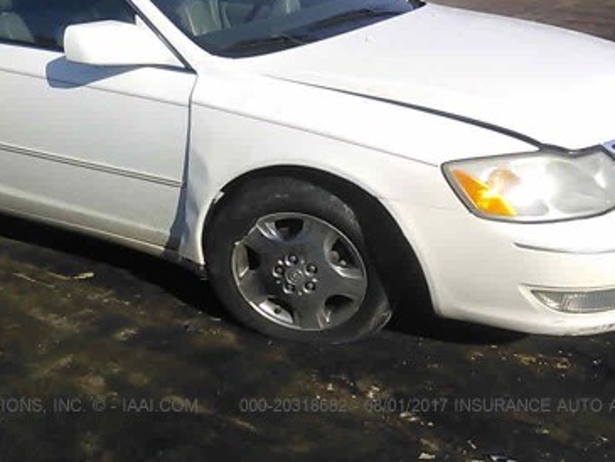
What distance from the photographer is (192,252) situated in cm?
369

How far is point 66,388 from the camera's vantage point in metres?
3.40

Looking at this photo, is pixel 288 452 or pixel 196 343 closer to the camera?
pixel 288 452

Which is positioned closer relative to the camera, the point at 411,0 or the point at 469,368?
the point at 469,368

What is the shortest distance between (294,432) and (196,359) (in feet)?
1.98

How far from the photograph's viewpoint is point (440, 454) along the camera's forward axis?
9.89 ft

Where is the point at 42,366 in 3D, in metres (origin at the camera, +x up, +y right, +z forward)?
(-0.50, -0.98, 3.54)

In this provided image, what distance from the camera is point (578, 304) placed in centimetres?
317

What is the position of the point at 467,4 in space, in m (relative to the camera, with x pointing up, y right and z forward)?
(2.87, 2.02, 12.42)

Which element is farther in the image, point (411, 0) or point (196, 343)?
point (411, 0)

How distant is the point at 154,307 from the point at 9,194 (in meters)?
0.85

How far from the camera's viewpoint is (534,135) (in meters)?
3.12

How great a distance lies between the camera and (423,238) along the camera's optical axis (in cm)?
320

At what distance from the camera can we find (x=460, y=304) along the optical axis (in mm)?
3269

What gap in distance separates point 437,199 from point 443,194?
3 cm

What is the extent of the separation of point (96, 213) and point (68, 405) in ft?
3.01

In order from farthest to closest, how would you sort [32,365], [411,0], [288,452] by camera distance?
[411,0] > [32,365] > [288,452]

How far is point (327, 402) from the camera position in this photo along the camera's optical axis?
3.29 m

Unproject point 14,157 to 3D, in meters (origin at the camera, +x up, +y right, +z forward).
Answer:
(0.31, -1.25, 4.06)

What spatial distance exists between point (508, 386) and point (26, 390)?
168cm

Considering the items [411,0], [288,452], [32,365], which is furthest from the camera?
[411,0]

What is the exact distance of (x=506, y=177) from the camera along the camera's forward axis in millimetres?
3076

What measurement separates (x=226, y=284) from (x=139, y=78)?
2.78 feet
